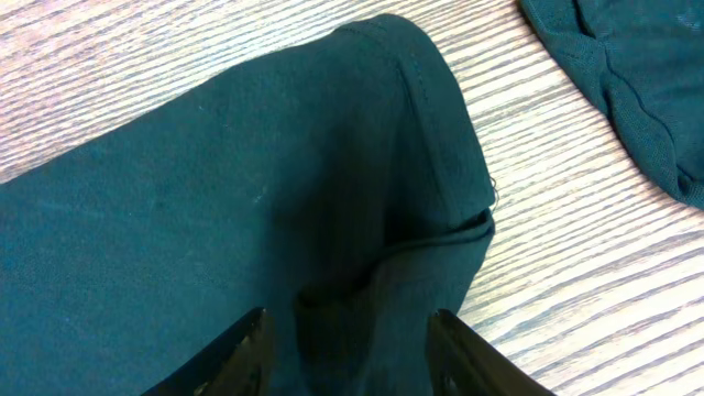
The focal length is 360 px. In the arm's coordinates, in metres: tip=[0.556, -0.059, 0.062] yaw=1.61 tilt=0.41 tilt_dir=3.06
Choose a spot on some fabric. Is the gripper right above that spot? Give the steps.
Fabric: pixel (624, 45)
Going straight down, the gripper lands at: (342, 278)
Offset right in the image ≈ 0.120 m
Offset up in the image ≈ 0.098 m
Image right, in the arm's axes = (cos(yaw), sin(yaw)) = (cos(1.61), sin(1.61)) = (-0.039, 0.999)
Image up, in the arm's axes = (-sin(yaw), cos(yaw)) = (-0.999, -0.039)
Move = offset right × image right + offset up × image up = 0.120 × (-0.039, 0.999) + 0.098 × (-0.999, -0.039) = (-0.103, 0.116) m
New position = tip + move = (0.556, -0.059) + (-0.103, 0.116) = (0.453, 0.057) m
Length of the move = √((-0.103)² + 0.116²) = 0.155 m
Lined up (within 0.02 m)? 0.155 ≥ 0.02, so no
